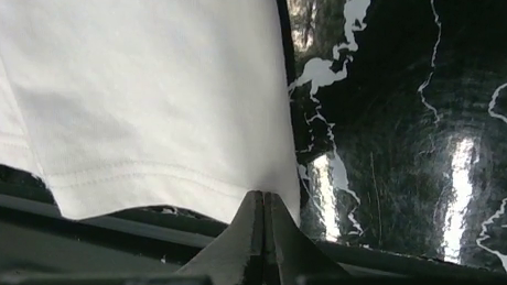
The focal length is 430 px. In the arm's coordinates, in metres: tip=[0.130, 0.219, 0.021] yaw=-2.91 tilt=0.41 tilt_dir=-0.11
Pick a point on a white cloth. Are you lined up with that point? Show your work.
White cloth: pixel (96, 41)
Where the gripper would land: (276, 180)
Gap right in the picture ≈ -0.059 m
Gap up in the picture ≈ 0.048 m
Picture right, in the arm's axes = (cos(yaw), sin(yaw)) = (cos(-2.91), sin(-2.91)) = (-0.973, -0.230)
Picture up, in the arm's axes = (-sin(yaw), cos(yaw)) = (0.230, -0.973)
Move = gap right × picture right + gap up × picture up = -0.059 × (-0.973, -0.230) + 0.048 × (0.230, -0.973) = (0.068, -0.033) m
Goal = tip + move = (0.130, 0.219) + (0.068, -0.033) = (0.198, 0.186) m
Distance to move = √(0.068² + (-0.033)²) = 0.076 m
Lined up (within 0.02 m)? 0.076 ≥ 0.02, so no
